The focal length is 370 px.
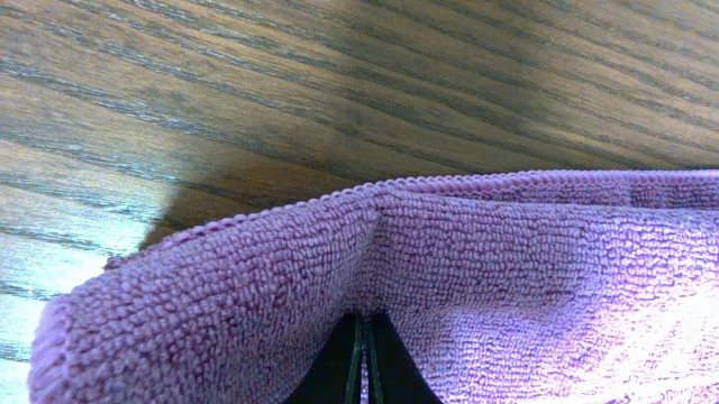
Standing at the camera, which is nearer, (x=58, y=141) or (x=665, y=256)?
(x=58, y=141)

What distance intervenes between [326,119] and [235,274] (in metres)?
0.043

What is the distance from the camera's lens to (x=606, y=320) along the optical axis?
10.1 centimetres

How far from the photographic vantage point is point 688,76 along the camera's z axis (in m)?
0.114

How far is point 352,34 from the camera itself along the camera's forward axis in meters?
0.089

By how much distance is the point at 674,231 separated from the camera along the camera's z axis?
0.325 ft

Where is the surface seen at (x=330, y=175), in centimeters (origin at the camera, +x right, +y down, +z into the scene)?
(-0.8, -0.7, 9.2)

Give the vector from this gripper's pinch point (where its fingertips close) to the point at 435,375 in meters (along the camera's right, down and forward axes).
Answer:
(0.021, 0.013, 0.004)

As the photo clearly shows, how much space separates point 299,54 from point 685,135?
0.125 m

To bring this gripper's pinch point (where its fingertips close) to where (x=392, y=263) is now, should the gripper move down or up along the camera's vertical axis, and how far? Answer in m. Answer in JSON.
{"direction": "up", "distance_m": 0.019}

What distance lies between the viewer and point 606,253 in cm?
9.5

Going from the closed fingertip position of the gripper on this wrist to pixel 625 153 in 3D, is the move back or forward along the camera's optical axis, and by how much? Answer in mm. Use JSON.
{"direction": "forward", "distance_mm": 17}

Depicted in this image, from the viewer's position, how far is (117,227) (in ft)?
0.272

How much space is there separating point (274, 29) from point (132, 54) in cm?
3.1

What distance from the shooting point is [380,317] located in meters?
0.089

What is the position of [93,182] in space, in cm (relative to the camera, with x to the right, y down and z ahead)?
(-6.0, -0.5, 8.0)

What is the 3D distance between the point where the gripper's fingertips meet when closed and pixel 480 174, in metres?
0.054

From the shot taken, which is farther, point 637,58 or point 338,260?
point 637,58

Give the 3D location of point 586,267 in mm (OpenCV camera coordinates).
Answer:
(59, 17, 95)

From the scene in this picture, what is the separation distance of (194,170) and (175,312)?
0.117 ft

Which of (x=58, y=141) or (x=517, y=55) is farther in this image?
(x=517, y=55)

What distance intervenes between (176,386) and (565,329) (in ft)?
0.318

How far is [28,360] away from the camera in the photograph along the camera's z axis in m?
0.083

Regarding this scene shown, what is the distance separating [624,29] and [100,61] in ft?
0.452

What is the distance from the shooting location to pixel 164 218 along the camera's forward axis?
0.085 metres
